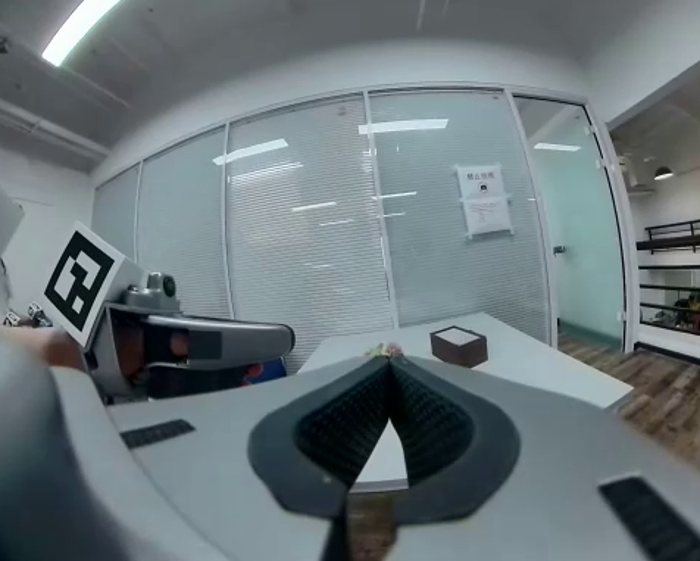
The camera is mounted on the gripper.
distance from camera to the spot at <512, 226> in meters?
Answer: It's about 1.18 m away.
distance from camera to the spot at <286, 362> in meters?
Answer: It's about 1.49 m away.
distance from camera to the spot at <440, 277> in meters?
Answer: It's about 1.29 m away.
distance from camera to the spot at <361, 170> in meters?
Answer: It's about 1.31 m away.
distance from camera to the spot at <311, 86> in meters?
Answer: It's about 1.33 m away.
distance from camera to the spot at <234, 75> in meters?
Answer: It's about 1.45 m away.
